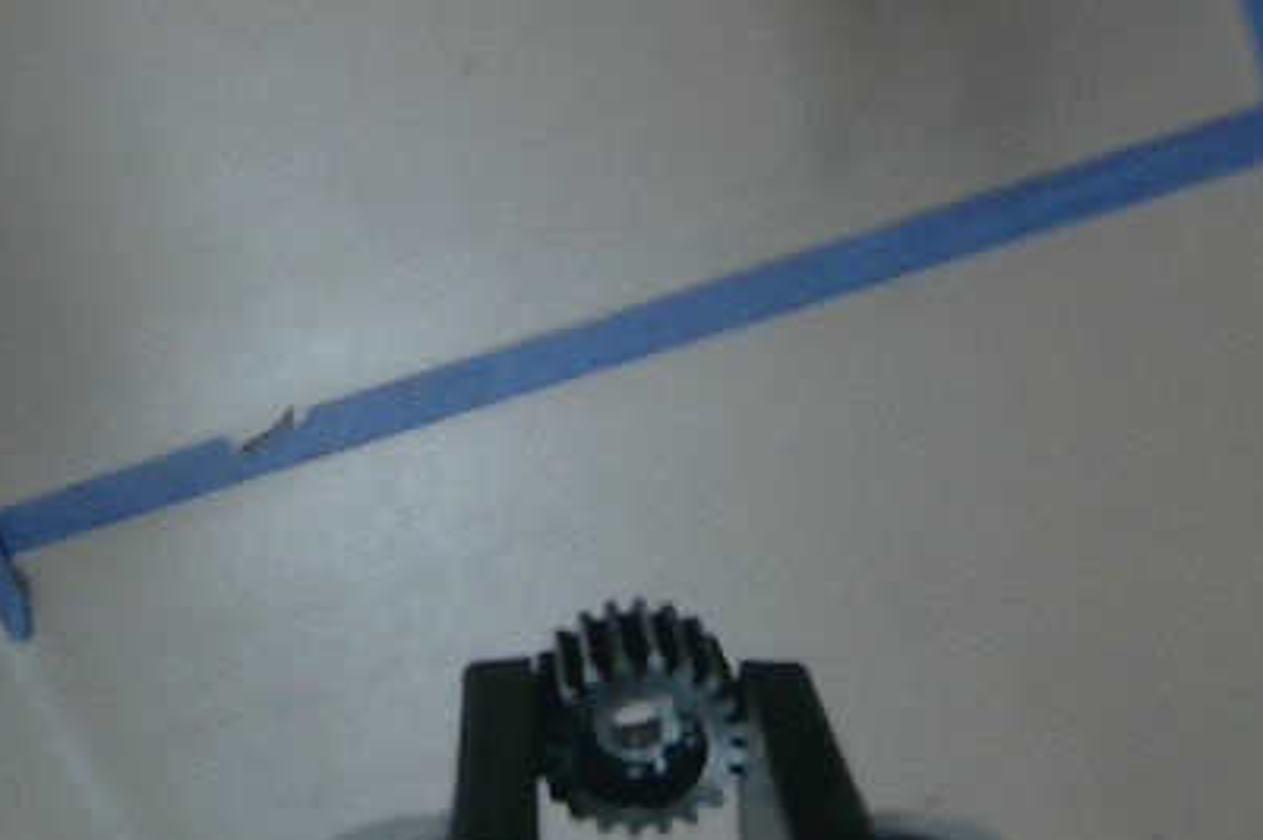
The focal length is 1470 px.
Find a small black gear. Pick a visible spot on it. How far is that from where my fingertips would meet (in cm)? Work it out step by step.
Where the fingertips would meet: pixel (635, 756), depth: about 16.0 cm
Small black gear: pixel (642, 746), depth: about 14.1 cm
Ahead = object depth - fingertip depth = 14.1 - 16.0 = -1.9 cm
Right of the fingertips: about -0.1 cm
Down from the fingertips: about -0.8 cm
Distance = sqrt(ahead^2 + right^2 + down^2) = sqrt((-1.9)^2 + (-0.1)^2 + (-0.8)^2) = 2.1 cm
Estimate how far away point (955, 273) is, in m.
0.248
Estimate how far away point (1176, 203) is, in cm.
24.1
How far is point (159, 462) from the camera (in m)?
0.272
